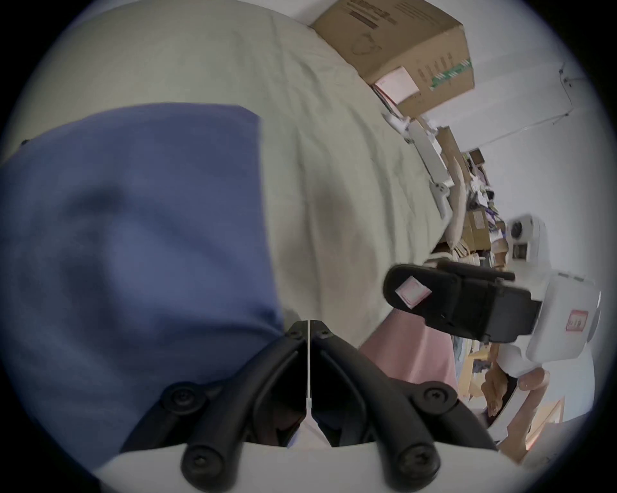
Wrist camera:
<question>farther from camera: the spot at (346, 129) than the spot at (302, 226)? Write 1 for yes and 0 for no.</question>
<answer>1</answer>
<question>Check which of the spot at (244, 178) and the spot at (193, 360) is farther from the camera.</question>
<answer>spot at (244, 178)</answer>
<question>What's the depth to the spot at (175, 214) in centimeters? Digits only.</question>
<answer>7.8</answer>
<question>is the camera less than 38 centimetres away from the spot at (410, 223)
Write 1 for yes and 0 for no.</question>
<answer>1</answer>
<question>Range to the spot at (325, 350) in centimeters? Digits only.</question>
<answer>7.5</answer>
